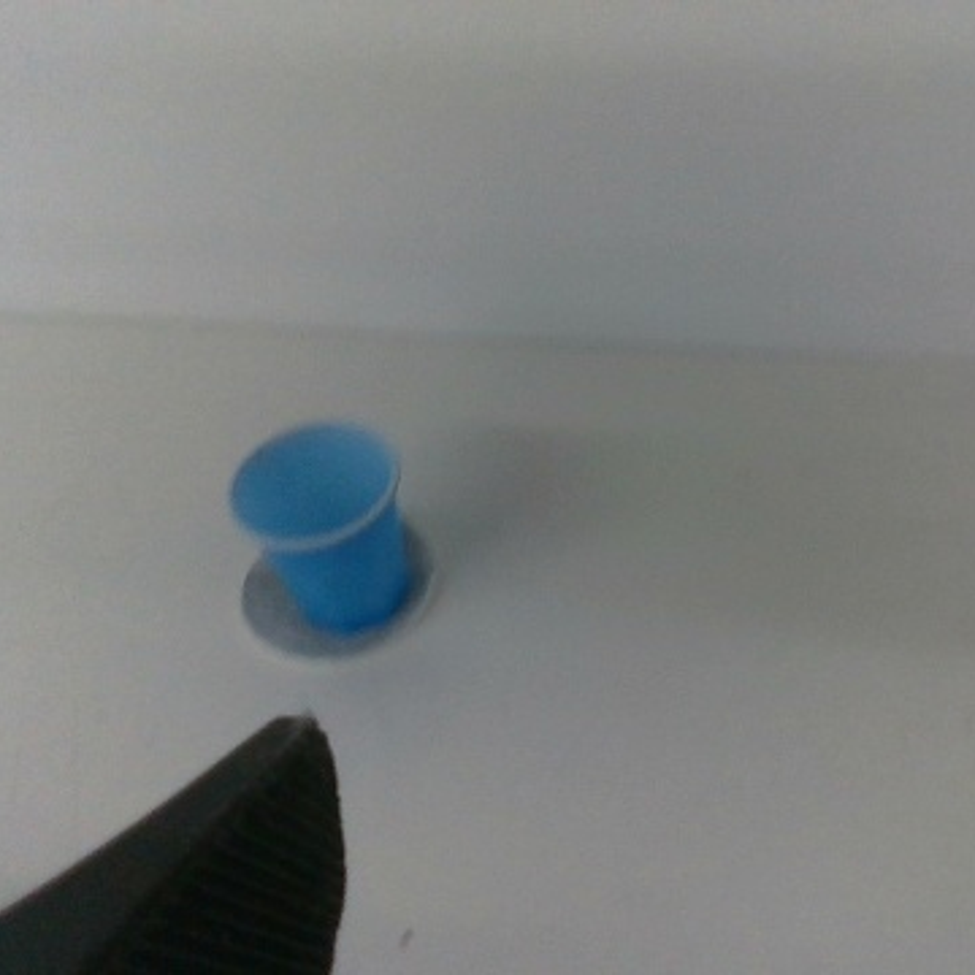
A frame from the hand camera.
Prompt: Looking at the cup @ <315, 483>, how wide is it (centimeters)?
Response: 6.1

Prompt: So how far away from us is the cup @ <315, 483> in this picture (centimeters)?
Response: 54.4

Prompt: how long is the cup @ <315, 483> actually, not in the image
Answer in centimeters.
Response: 9.3

